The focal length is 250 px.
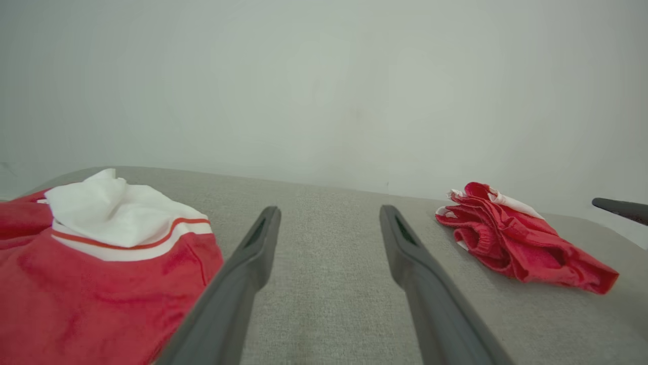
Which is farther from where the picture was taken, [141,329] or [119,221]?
[119,221]

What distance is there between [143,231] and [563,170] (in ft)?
3.377

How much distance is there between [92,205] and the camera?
17.5 cm

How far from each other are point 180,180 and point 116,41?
390mm

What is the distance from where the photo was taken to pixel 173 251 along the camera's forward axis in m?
0.157

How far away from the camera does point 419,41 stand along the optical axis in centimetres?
54.1

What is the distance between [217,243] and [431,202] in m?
0.344

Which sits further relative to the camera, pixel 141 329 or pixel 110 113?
pixel 110 113

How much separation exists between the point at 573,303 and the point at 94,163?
0.943 meters

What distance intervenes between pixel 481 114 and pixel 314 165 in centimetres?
45.1

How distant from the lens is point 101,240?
0.160 meters

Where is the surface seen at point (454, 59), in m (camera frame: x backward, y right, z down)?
(-0.564, 0.300, -0.312)

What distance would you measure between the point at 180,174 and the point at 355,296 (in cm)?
31.1

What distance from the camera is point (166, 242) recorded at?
6.51 inches

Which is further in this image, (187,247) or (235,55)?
(235,55)

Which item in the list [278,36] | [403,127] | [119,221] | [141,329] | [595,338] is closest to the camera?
[141,329]

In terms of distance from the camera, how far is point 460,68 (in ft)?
1.885

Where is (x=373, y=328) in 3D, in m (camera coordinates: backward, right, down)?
(-0.192, 0.038, 0.106)

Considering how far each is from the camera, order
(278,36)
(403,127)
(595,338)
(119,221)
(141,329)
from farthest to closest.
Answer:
(403,127), (278,36), (595,338), (119,221), (141,329)

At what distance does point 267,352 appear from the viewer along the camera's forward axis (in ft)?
0.544

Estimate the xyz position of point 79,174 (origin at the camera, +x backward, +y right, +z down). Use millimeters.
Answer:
(-350, -362, -28)

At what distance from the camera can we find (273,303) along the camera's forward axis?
0.197 meters

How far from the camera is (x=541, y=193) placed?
76.5 centimetres
